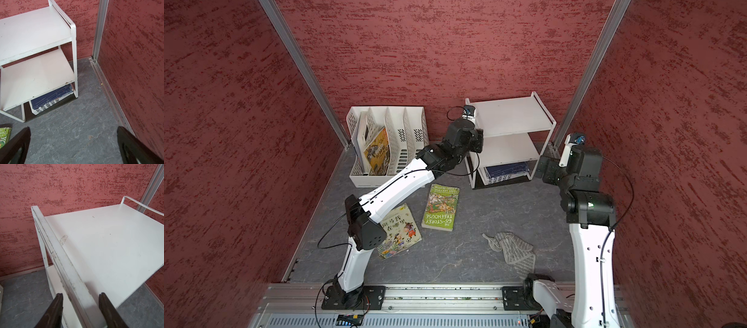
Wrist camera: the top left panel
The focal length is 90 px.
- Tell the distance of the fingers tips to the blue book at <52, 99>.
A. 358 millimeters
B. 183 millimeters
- A.
